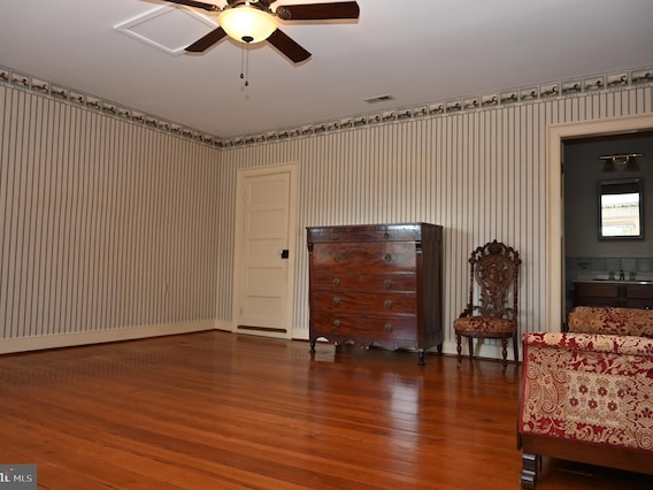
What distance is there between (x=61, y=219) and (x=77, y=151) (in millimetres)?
752

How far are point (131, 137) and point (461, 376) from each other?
4.48m

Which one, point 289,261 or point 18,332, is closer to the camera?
point 18,332

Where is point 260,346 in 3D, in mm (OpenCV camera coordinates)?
(-732, 1126, 5338)

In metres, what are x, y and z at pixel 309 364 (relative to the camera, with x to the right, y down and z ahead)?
(-0.15, 1.08, 4.39)

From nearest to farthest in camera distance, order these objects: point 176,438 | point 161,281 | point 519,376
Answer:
point 176,438, point 519,376, point 161,281

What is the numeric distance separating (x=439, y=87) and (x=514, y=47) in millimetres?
999

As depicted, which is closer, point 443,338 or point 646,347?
point 646,347

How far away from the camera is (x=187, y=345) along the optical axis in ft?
17.5

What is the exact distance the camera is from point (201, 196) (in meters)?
6.63

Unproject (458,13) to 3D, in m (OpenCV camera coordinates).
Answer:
(0.93, -1.64, 3.42)

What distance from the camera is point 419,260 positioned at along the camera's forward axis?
447 centimetres

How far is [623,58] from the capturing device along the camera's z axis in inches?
160

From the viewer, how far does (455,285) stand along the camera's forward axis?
500 centimetres

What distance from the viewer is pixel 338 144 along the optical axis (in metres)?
5.87

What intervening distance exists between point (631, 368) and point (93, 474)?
2.11 metres

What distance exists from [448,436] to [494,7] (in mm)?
2809

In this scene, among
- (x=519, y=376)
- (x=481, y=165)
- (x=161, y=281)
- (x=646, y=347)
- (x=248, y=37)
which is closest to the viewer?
(x=646, y=347)

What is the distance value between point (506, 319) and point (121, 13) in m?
4.06

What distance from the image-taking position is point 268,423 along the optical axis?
8.55ft

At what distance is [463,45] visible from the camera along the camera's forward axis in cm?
390

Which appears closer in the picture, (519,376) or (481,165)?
(519,376)

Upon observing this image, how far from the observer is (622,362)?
1.79 metres
